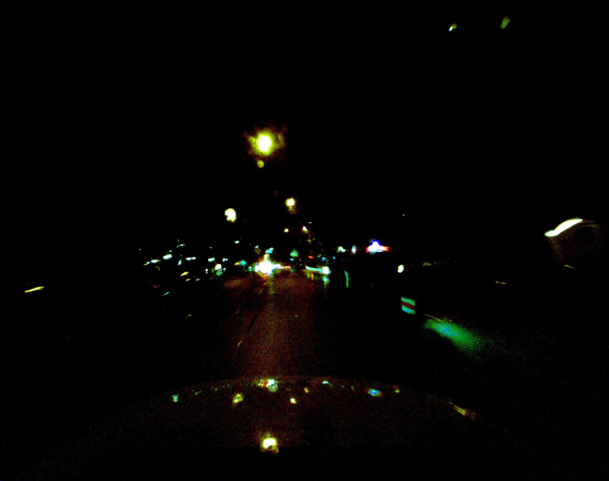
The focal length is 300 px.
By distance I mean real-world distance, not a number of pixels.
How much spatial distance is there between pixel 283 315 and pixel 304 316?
665 millimetres

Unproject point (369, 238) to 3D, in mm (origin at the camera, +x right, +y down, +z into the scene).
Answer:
(7016, -223, 33635)

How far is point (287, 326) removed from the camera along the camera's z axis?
7.11 metres

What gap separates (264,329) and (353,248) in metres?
34.7

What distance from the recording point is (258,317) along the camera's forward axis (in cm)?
827

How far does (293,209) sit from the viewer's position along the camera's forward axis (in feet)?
135

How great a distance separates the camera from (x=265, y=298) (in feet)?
42.1

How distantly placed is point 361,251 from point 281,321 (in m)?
26.8

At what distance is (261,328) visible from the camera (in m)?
7.09

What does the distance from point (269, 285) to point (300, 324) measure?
13.2 m

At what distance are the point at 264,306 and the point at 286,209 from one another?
3715 centimetres

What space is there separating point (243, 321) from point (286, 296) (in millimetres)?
5757

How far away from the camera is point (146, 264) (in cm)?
3071

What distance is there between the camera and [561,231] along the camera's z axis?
47.9 feet

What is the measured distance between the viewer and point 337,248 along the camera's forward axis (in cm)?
4264

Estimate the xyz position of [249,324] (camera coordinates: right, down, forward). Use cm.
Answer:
(-133, 201, 724)

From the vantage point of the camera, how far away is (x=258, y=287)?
19.0 m

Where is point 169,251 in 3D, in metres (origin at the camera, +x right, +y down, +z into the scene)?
(-26.65, 2.08, 58.61)
